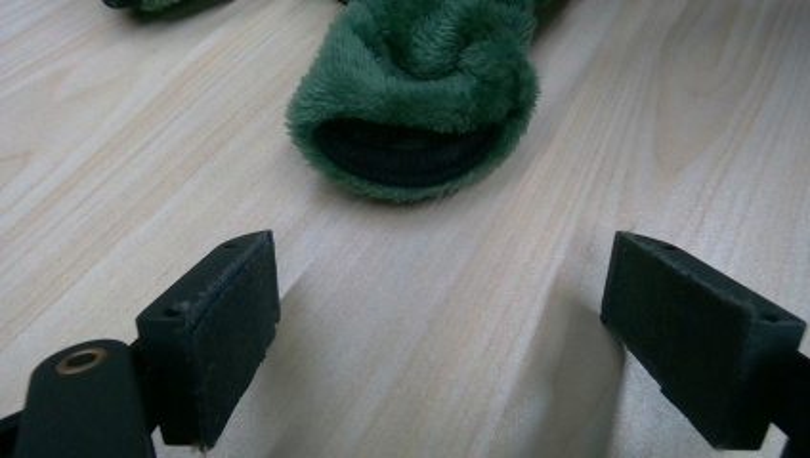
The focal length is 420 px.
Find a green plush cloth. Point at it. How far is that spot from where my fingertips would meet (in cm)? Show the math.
Where the fingertips would meet: at (440, 256), depth ≈ 11.4 cm
Green plush cloth: at (411, 104), depth ≈ 10.2 cm
Forward = object depth - fingertip depth = 10.2 - 11.4 = -1.2 cm
Right of the fingertips ≈ -0.8 cm
Down from the fingertips ≈ -3.8 cm
Straight-line distance = √(forward² + right² + down²) = √((-1.2)² + (-0.8)² + (-3.8)²) = 4.1 cm
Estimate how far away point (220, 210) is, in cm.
11.8
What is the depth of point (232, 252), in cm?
7.6
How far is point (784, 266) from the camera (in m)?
0.110
